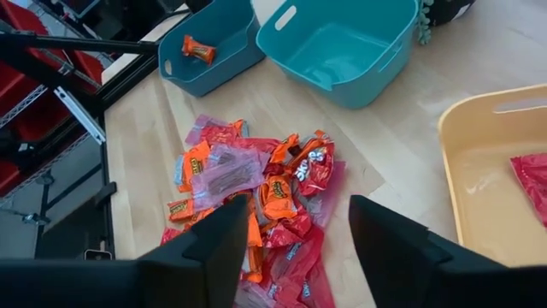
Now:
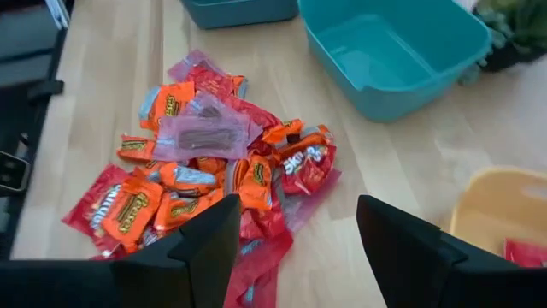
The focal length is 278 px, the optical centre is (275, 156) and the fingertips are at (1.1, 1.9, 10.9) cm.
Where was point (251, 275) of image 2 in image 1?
[301, 275]
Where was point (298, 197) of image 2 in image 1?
[317, 196]
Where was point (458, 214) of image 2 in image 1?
[447, 159]
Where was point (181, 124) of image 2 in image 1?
[207, 176]
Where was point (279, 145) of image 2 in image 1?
[286, 160]
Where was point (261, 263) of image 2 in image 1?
[306, 261]
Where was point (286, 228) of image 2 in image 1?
[315, 225]
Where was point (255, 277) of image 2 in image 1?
[304, 275]
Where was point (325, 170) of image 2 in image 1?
[329, 164]
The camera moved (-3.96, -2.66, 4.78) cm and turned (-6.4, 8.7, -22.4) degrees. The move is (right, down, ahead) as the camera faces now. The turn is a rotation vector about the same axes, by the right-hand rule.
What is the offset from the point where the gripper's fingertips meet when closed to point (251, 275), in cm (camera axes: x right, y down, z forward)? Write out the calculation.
Match in image 1: (301, 275)
Lens distortion: small
Without the rotation = (301, 275) rotated by (6.4, -8.7, 22.4) degrees = (220, 234)
Disparity in y = 234 - 275 = -41 px
Pixels from centre = 234 - 156 = 78 px
Depth = (focal length * move down - pixels from centre * move ahead) / disparity = (278 * (-2.66) - 78 * 4.78) / (-41) = (-739.48 - 372.84) / (-41) = -1112.32 / (-41) = 27.1 cm
Right of the camera = (x - centre x) * depth / focal length = (251 - 275) * 27.1 / 278 = -2.3 cm
Down from the camera = (y - centre y) * depth / focal length = (275 - 156) * 27.1 / 278 = 11.6 cm
Offset = (right, down, depth) - fingertips = (-2.3, 11.6, 27.1) - (1.1, 1.9, 10.9) = (-3.4, 9.7, 16.2) cm
Is that point where the fingertips would close? no
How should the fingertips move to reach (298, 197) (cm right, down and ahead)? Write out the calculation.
Match in image 1: (317, 196)
Lens distortion: small
Without the rotation = (317, 196) rotated by (6.4, -8.7, 22.4) degrees = (263, 170)
Disparity in x = 263 - 298 = -35 px
Pixels from centre = 263 - 275 = -12 px
Depth = (focal length * move right - pixels from centre * move ahead) / disparity = (278 * (-3.96) - (-12) * 4.78) / (-35) = (-1100.88 - (-57.36)) / (-35) = -1043.52 / (-35) = 29.8 cm
Right of the camera = (x - centre x) * depth / focal length = (298 - 275) * 29.8 / 278 = 2.5 cm
Down from the camera = (y - centre y) * depth / focal length = (197 - 156) * 29.8 / 278 = 4.4 cm
Offset = (right, down, depth) - fingertips = (2.5, 4.4, 29.8) - (1.1, 1.9, 10.9) = (1.4, 2.5, 18.9) cm
Is that point where the fingertips would close? no
